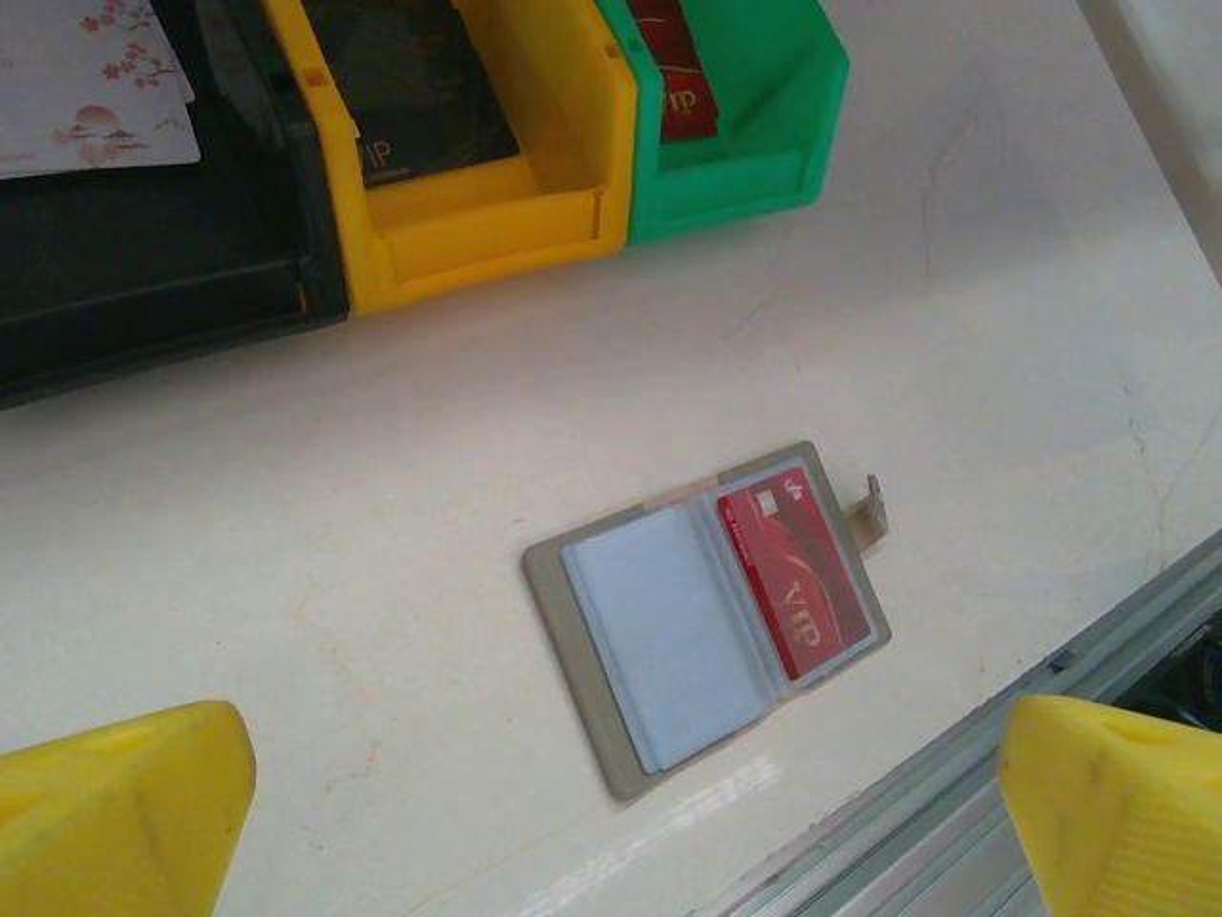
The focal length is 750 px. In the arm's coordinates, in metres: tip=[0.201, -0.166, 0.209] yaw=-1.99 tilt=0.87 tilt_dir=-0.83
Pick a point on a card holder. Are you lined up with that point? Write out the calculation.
Card holder: at (694, 610)
Going straight down, the gripper lands at: (391, 722)
Gap right in the image: about 0.119 m
Gap up in the image: about 0.042 m
Image right, in the arm's axes = (cos(yaw), sin(yaw)) = (cos(-1.99), sin(-1.99)) = (-0.407, -0.913)
Image up, in the arm's axes = (-sin(yaw), cos(yaw)) = (0.913, -0.407)
Move = gap right * image right + gap up * image up = 0.119 * (-0.407, -0.913) + 0.042 * (0.913, -0.407) = (-0.010, -0.126) m
Goal = tip + move = (0.201, -0.166) + (-0.010, -0.126) = (0.191, -0.292) m
Length of the move = sqrt((-0.010)^2 + (-0.126)^2) = 0.126 m
Lined up (within 0.02 m)? 0.126 >= 0.02, so no
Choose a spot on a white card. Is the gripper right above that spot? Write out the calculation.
White card: at (90, 96)
Going straight down, the gripper lands at: (391, 722)
Gap right in the image: about -0.125 m
Gap up in the image: about 0.214 m
Image right, in the arm's axes = (cos(yaw), sin(yaw)) = (cos(-1.99), sin(-1.99)) = (-0.407, -0.913)
Image up, in the arm's axes = (-sin(yaw), cos(yaw)) = (0.913, -0.407)
Move = gap right * image right + gap up * image up = -0.125 * (-0.407, -0.913) + 0.214 * (0.913, -0.407) = (0.246, 0.027) m
Goal = tip + move = (0.201, -0.166) + (0.246, 0.027) = (0.447, -0.139) m
Length of the move = sqrt(0.246^2 + 0.027^2) = 0.247 m
Lined up (within 0.02 m)? 0.247 >= 0.02, so no
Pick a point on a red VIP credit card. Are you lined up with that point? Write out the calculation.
Red VIP credit card: at (816, 619)
Going straight down, the gripper lands at: (391, 722)
Gap right in the image: about 0.181 m
Gap up in the image: about 0.040 m
Image right, in the arm's axes = (cos(yaw), sin(yaw)) = (cos(-1.99), sin(-1.99)) = (-0.407, -0.913)
Image up, in the arm's axes = (-sin(yaw), cos(yaw)) = (0.913, -0.407)
Move = gap right * image right + gap up * image up = 0.181 * (-0.407, -0.913) + 0.040 * (0.913, -0.407) = (-0.037, -0.182) m
Goal = tip + move = (0.201, -0.166) + (-0.037, -0.182) = (0.164, -0.348) m
Length of the move = sqrt((-0.037)^2 + (-0.182)^2) = 0.186 m
Lined up (within 0.02 m)? 0.186 >= 0.02, so no
